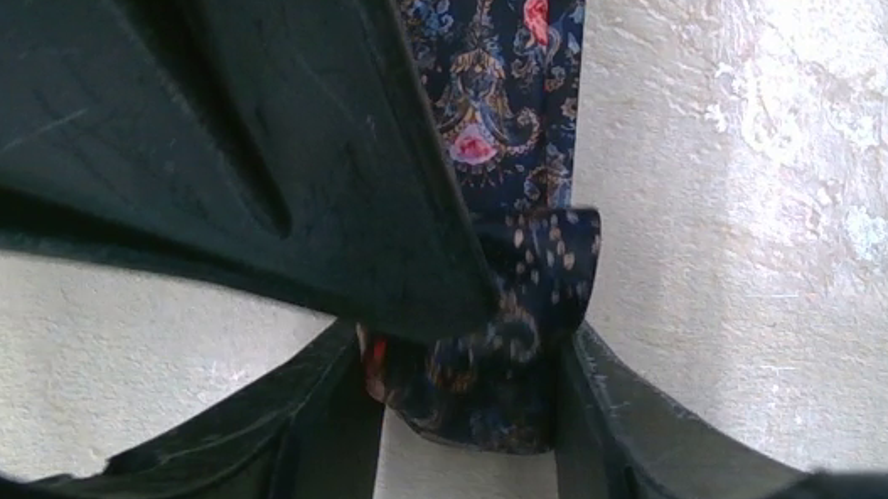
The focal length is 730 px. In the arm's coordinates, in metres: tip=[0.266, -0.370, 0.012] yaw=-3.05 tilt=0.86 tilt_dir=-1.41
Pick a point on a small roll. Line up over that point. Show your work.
Small roll: at (489, 371)
Going straight down, the gripper lands at: (468, 316)
Error right in the picture ≈ 0.005 m
Error up in the picture ≈ -0.007 m
Picture right, in the arm's axes = (cos(yaw), sin(yaw)) = (cos(-3.05), sin(-3.05)) = (-0.996, -0.091)
Picture up, in the arm's axes = (-sin(yaw), cos(yaw)) = (0.091, -0.996)
Move = error right * picture right + error up * picture up = 0.005 * (-0.996, -0.091) + (-0.007) * (0.091, -0.996) = (-0.006, 0.007) m
New position = tip + move = (0.266, -0.370) + (-0.006, 0.007) = (0.260, -0.363) m
Distance to move = sqrt((-0.006)^2 + 0.007^2) = 0.009 m
Lined up to begin with (within 0.02 m)? 0.009 < 0.02, so yes
